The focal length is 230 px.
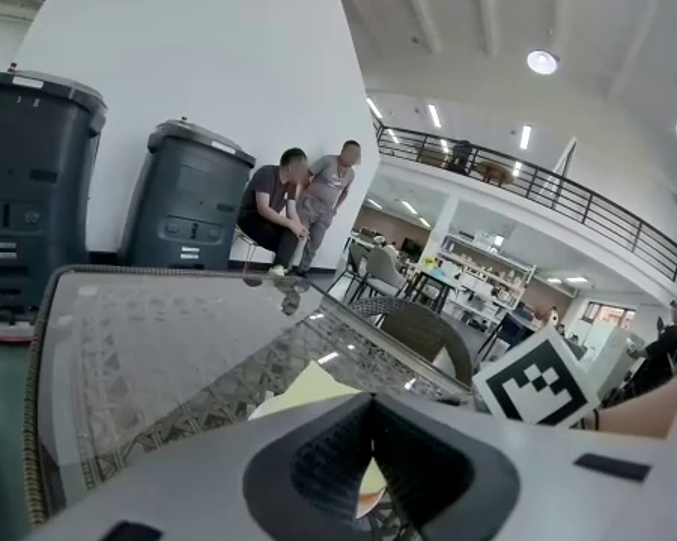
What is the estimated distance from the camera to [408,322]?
0.916 metres

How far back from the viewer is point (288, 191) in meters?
1.920

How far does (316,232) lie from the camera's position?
8.603 feet

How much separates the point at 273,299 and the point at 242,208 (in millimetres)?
1531

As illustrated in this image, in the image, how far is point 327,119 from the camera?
2.303 metres

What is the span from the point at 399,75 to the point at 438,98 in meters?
1.342

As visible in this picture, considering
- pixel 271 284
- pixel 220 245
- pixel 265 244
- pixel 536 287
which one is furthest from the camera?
pixel 536 287

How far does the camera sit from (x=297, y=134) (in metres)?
2.138

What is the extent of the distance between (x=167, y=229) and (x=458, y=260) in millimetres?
4718

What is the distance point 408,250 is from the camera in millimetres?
6114

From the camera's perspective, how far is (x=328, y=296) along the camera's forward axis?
65.5cm

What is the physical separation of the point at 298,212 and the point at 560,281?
762.6cm

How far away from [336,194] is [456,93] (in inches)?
196.60

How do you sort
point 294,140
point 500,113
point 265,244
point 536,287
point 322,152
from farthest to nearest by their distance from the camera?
point 536,287 > point 500,113 > point 322,152 > point 294,140 > point 265,244

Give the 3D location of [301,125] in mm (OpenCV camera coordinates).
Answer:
(-396, -1476, 2117)

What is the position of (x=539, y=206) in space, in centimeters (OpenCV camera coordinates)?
(373.9, -127.8, 328.2)

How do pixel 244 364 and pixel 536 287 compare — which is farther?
pixel 536 287

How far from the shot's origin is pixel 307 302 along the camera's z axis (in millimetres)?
573

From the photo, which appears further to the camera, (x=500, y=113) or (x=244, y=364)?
(x=500, y=113)

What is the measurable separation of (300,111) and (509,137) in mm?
6296

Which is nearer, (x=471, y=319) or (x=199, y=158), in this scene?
(x=199, y=158)

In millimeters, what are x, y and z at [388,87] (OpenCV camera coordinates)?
(1291, -5182, 5371)

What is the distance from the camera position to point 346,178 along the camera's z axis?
253.8 cm
